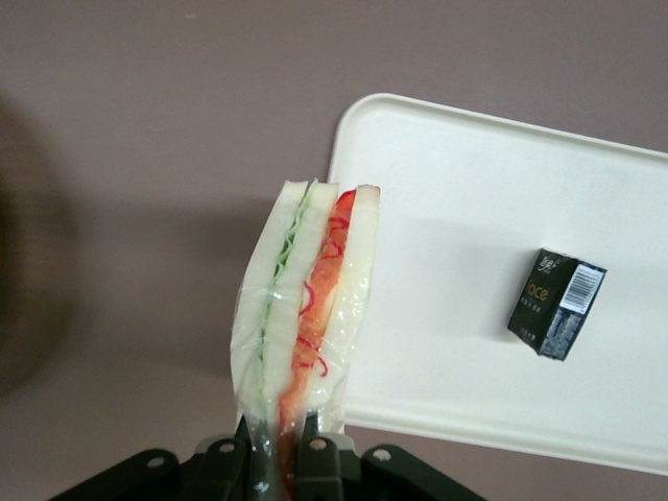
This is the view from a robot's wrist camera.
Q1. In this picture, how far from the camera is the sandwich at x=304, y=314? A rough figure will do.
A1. 17 cm.

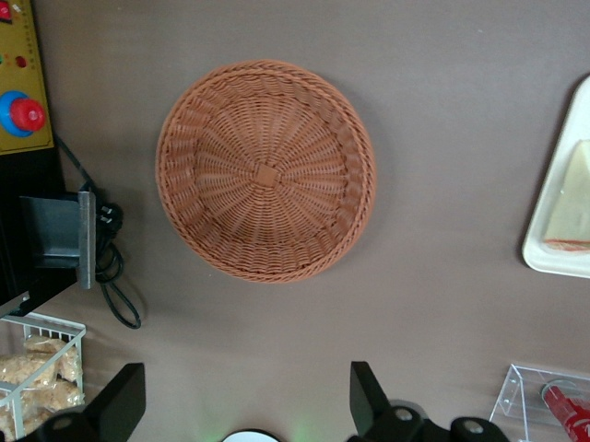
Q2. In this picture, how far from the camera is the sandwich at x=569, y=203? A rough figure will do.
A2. 47 cm.

